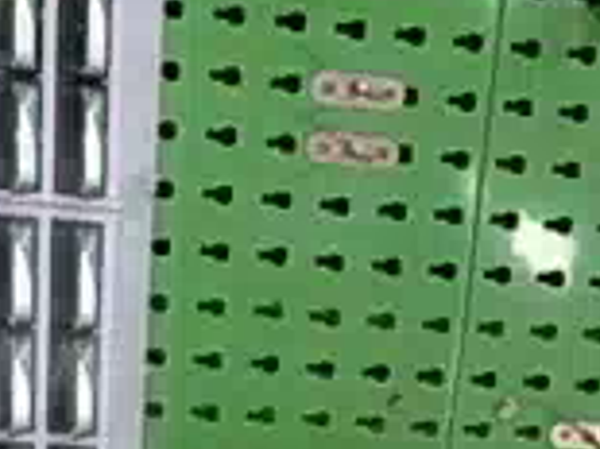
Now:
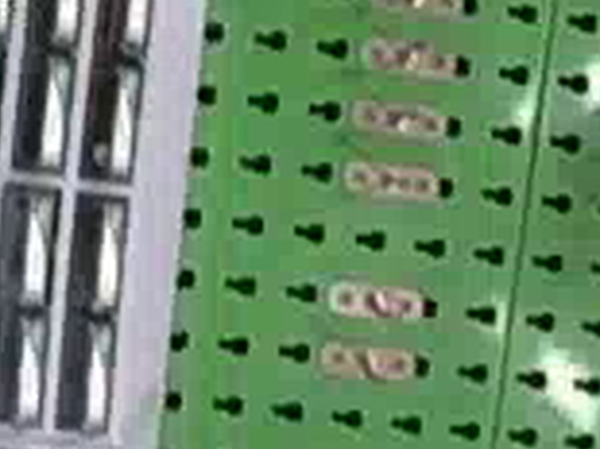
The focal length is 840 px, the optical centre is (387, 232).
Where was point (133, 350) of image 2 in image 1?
[125, 116]
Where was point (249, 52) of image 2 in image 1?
out of view
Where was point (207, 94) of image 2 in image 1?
out of view
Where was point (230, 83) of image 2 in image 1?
out of view
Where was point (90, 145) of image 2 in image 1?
out of view
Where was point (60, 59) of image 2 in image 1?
out of view
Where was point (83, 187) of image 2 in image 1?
out of view
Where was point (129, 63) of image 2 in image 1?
out of view
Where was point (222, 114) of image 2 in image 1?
out of view
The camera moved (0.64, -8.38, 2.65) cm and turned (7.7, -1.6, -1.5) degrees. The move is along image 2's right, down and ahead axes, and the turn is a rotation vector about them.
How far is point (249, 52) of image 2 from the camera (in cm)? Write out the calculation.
Match in image 1: out of view, so can't triangulate
Estimated depth ≈ 68.9 cm
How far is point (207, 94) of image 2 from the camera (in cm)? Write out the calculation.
Match in image 1: out of view, so can't triangulate
Estimated depth ≈ 70.9 cm
